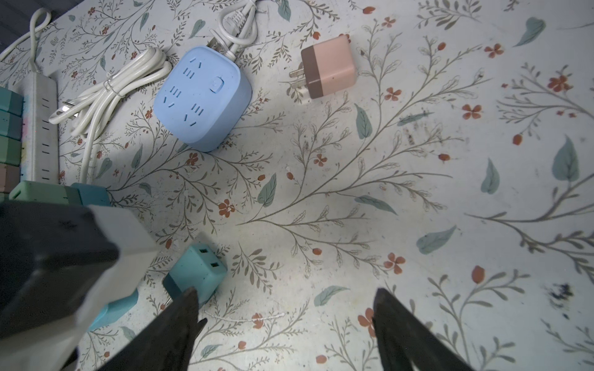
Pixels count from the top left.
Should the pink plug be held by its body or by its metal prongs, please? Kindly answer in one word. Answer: Body
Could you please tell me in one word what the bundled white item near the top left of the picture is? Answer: Cable
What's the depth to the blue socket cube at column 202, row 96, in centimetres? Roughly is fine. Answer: 22 cm
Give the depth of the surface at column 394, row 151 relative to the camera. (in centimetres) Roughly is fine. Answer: 18 cm
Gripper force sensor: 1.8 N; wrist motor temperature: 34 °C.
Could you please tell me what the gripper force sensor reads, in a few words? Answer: It reads 1.8 N.
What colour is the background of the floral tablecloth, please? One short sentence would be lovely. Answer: The tablecloth's background is white.
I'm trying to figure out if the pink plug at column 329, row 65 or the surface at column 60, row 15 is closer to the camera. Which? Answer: the pink plug at column 329, row 65
